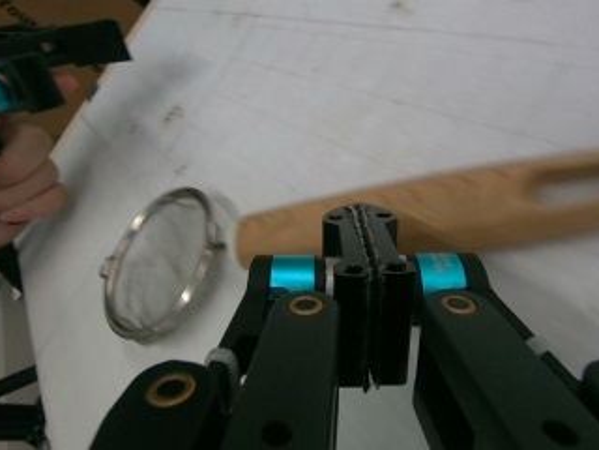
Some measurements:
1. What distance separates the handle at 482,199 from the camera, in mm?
Maybe 94 millimetres.
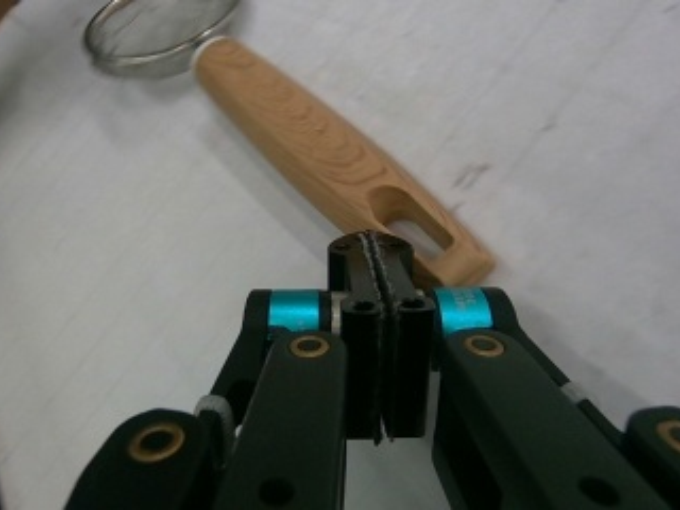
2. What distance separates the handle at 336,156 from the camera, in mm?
Maybe 109 millimetres.
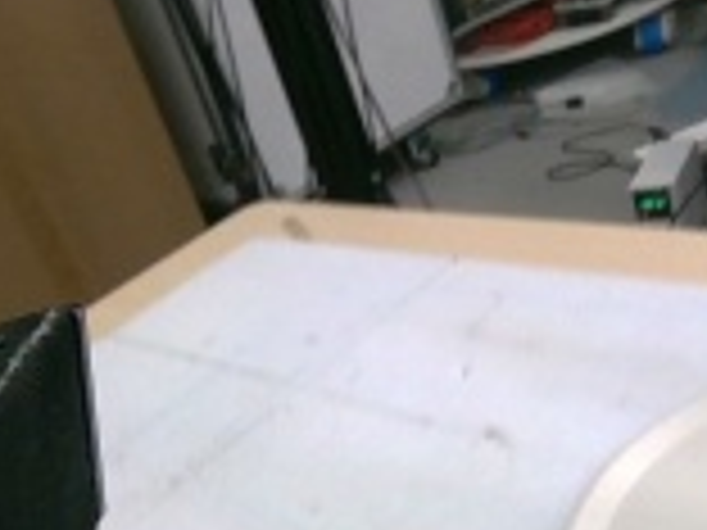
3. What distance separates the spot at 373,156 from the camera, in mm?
Maybe 1634 millimetres.
